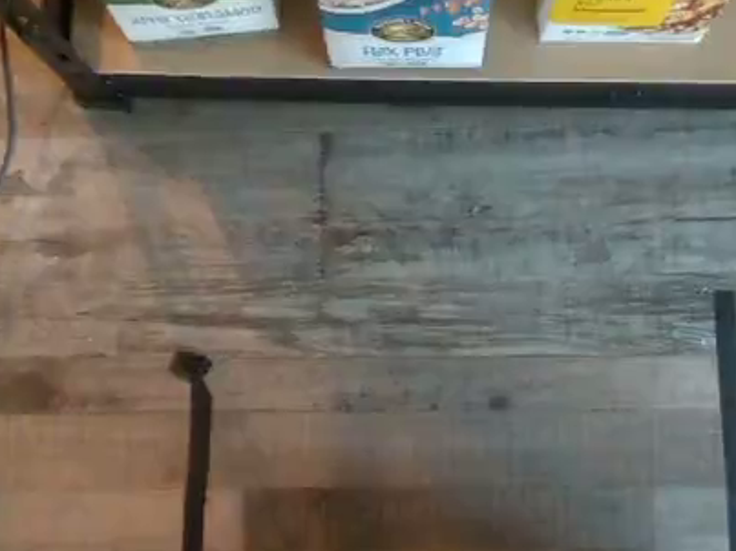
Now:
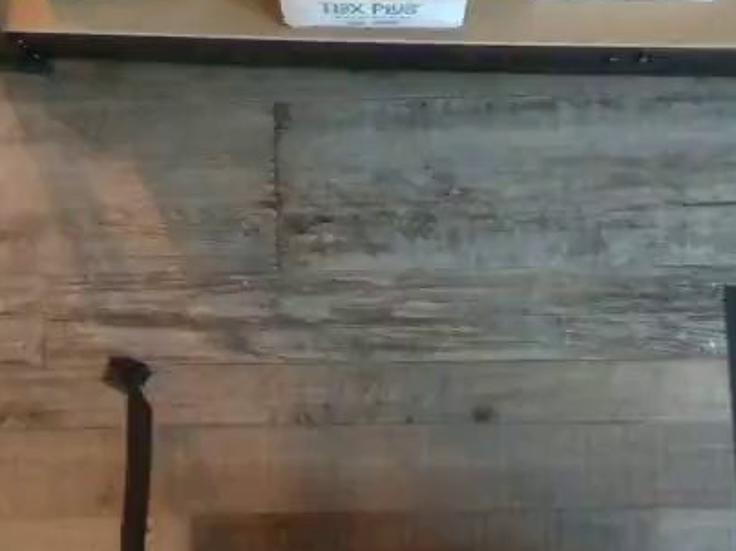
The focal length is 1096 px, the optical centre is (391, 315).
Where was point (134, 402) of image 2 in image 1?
[196, 389]
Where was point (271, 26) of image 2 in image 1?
[320, 67]
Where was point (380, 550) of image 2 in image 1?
[410, 520]
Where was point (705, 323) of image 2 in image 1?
[697, 323]
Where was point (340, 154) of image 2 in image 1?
[377, 176]
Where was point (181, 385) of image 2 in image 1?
[237, 376]
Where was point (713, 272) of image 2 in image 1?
[704, 279]
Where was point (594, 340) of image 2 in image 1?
[598, 338]
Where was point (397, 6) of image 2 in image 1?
[425, 49]
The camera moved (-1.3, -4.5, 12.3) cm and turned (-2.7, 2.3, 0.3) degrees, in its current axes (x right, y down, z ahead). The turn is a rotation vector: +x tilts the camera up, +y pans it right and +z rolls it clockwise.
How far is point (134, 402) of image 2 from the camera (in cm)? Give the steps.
Same point in image 1: (196, 389)
Lens distortion: small
With the camera's turn undone = (196, 389) rotated by (2.7, -2.3, -0.3) degrees = (151, 339)
Parallax in y = 339 - 402 = -63 px
Pixels from centre = 339 - 315 = 24 px
Depth = (focal length × move down - pixels from centre × move ahead) / parallax = (1096 × (-4.5) - 24 × 12.3) / (-63) = (-4932 - 295.2) / (-63) = -5227.2 / (-63) = 83.0 cm
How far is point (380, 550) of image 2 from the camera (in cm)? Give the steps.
Same point in image 1: (410, 520)
Lens distortion: small
With the camera's turn undone = (410, 520) rotated by (2.7, -2.3, -0.3) degrees = (367, 467)
Parallax in y = 467 - 550 = -83 px
Pixels from centre = 467 - 315 = 152 px
Depth = (focal length × move down - pixels from centre × move ahead) / parallax = (1096 × (-4.5) - 152 × 12.3) / (-83) = (-4932 - 1869.6) / (-83) = -6801.6 / (-83) = 81.9 cm
